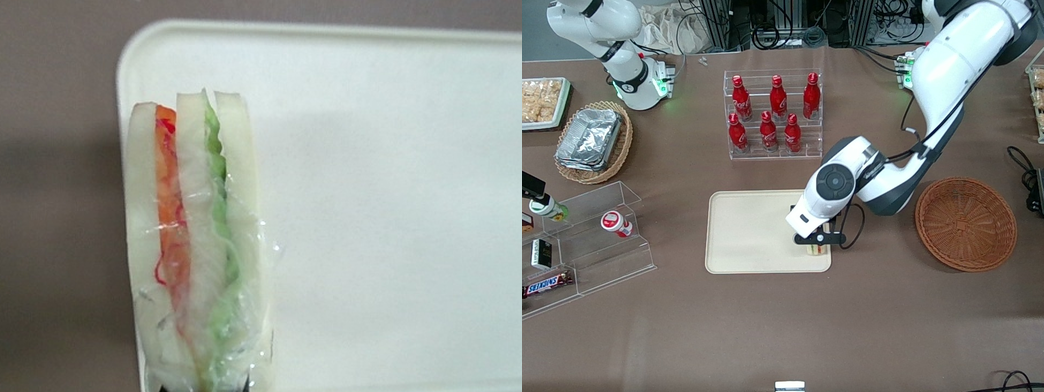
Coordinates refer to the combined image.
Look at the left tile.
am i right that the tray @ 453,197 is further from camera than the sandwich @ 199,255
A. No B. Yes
B
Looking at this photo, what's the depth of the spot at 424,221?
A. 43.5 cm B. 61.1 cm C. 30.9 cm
C
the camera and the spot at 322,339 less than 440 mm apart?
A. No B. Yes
B
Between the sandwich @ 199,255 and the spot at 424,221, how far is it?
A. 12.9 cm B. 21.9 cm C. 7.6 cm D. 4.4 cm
B
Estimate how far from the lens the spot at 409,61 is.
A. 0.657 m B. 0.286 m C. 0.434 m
B
